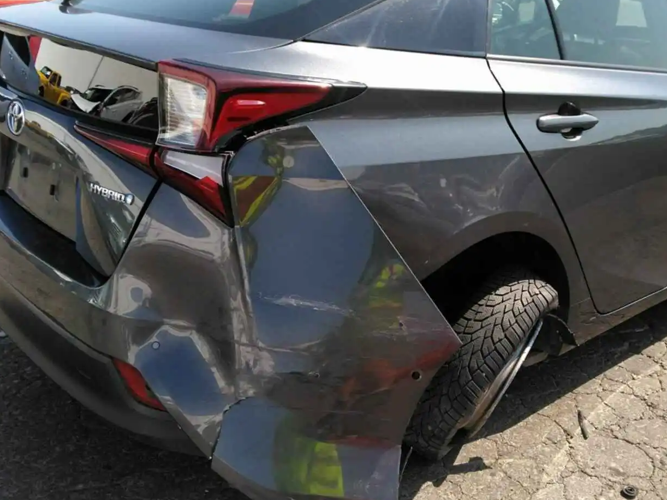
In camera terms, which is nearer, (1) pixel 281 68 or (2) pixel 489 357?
(1) pixel 281 68

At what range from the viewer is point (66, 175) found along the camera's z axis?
2340mm

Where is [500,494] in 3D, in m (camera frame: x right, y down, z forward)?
(0.53, 0.78, 2.63)

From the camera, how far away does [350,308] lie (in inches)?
81.5

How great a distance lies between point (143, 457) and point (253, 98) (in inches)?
54.5

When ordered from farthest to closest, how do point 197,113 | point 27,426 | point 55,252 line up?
point 27,426 → point 55,252 → point 197,113

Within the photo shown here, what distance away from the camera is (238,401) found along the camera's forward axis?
207 centimetres

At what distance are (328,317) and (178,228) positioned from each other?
420mm

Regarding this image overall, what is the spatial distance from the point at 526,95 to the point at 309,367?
107 centimetres

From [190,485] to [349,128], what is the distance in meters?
1.29

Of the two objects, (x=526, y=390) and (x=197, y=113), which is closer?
(x=197, y=113)

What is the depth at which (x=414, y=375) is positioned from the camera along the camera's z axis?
221 cm

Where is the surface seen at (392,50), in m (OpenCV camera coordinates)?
(0.16, -0.54, 2.23)

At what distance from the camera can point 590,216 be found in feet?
8.92

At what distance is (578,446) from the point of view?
2.86 m

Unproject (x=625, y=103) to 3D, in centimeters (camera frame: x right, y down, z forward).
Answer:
(101, -51, 278)

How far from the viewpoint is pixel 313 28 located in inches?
86.2

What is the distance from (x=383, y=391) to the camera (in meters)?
2.18

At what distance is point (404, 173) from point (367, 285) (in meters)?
0.31

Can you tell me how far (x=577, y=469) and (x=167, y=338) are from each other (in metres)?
1.49

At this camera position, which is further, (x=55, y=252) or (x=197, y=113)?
(x=55, y=252)

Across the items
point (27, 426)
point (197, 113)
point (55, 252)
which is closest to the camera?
point (197, 113)

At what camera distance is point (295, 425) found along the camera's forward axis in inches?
83.0
